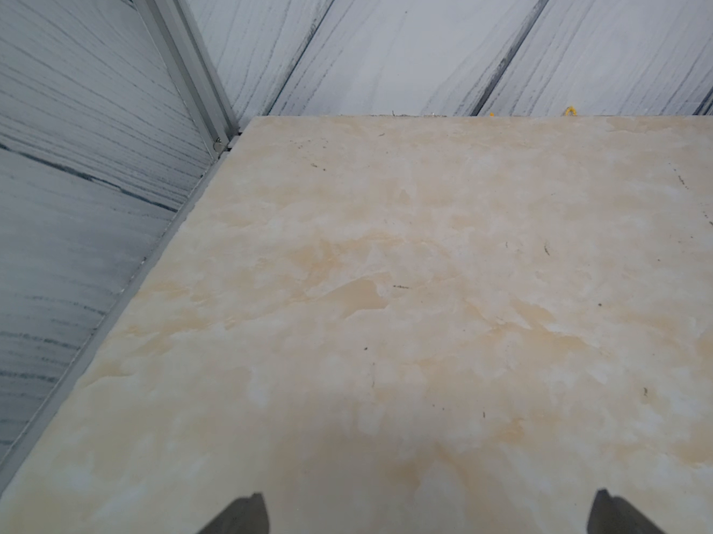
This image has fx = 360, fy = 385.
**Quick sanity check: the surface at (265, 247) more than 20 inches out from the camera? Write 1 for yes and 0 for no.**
0

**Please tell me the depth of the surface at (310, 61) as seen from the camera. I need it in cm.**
Depth: 37.9 centimeters.

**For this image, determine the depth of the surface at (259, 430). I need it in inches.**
7.5 inches.

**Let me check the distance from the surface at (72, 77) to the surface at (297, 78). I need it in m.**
They're about 0.173 meters apart.

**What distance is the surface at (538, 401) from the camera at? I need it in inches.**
That's 6.7 inches.

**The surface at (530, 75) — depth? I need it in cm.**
It's roughly 34.4 centimeters from the lens.

